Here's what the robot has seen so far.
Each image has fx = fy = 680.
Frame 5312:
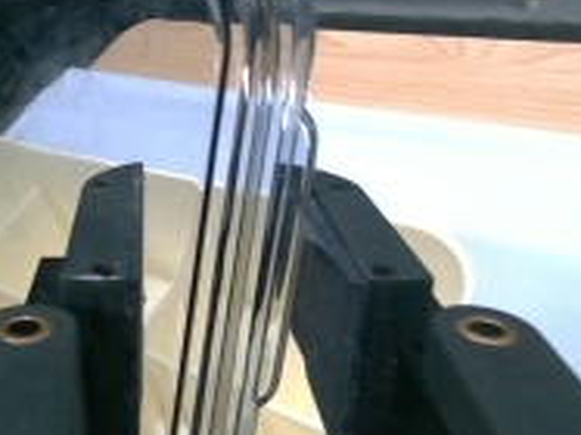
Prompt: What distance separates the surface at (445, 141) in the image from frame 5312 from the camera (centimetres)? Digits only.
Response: 36.7

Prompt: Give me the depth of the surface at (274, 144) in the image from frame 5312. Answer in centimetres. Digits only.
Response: 8.8

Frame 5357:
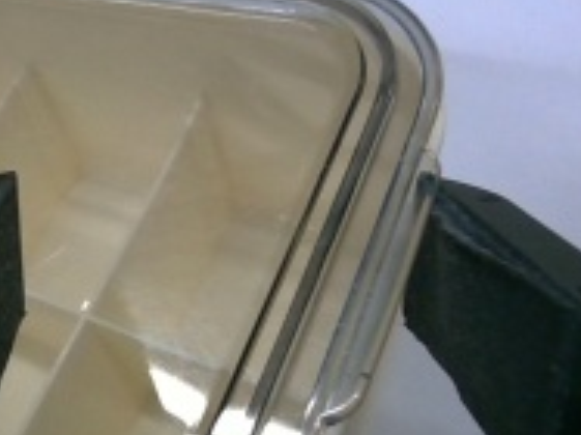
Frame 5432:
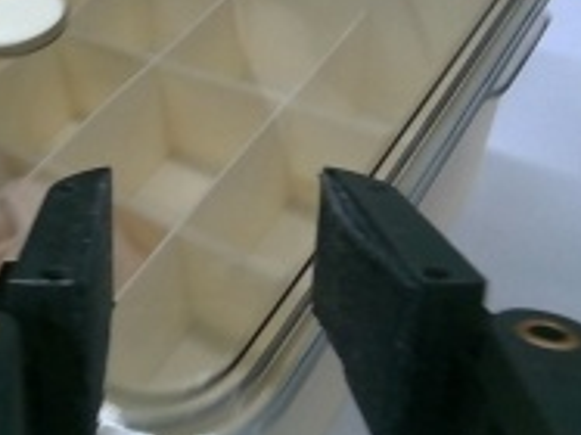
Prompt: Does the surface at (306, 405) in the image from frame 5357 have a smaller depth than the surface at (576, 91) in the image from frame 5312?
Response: yes

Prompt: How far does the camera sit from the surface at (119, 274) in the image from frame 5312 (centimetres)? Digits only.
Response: 7.3

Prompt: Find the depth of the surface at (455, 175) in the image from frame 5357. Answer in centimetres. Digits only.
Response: 20.4

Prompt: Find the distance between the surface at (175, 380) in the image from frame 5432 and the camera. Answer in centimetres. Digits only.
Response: 21.3

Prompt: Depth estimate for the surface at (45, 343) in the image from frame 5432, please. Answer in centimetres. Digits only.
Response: 7.1

